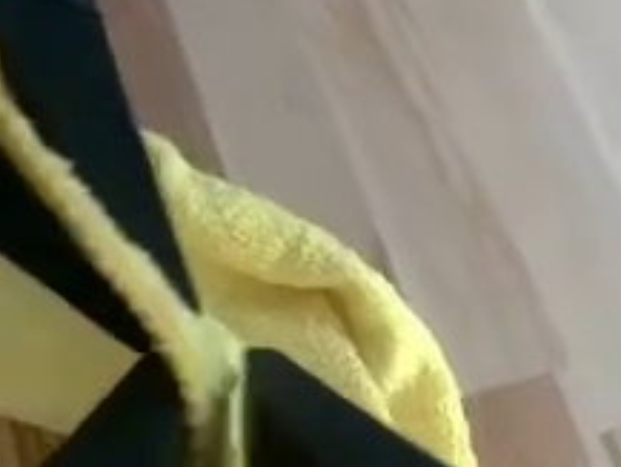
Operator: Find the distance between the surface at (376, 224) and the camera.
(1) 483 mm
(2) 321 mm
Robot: (2)
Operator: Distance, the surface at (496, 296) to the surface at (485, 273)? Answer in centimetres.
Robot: 0.8 cm.
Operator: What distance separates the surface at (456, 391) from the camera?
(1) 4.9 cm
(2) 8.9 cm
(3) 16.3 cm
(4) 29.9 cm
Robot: (4)
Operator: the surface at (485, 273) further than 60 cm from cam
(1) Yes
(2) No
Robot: (2)
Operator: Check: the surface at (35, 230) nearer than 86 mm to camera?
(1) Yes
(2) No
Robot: (2)
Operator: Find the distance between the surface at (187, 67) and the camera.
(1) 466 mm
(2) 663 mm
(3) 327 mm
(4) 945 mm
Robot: (3)
